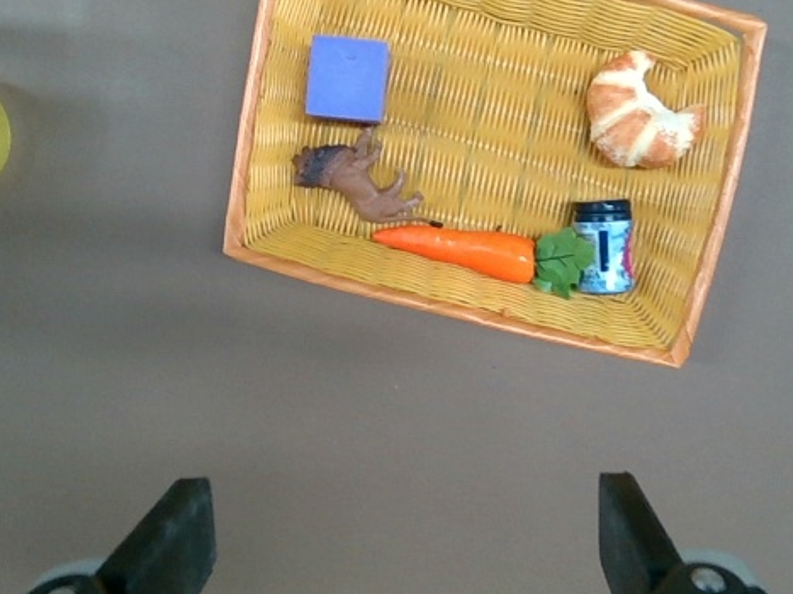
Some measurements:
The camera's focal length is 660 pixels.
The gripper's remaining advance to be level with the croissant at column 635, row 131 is 38.1 cm.
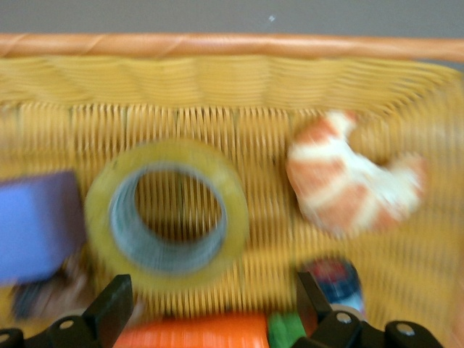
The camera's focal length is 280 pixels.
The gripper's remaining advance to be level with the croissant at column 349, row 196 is 3.0 cm.
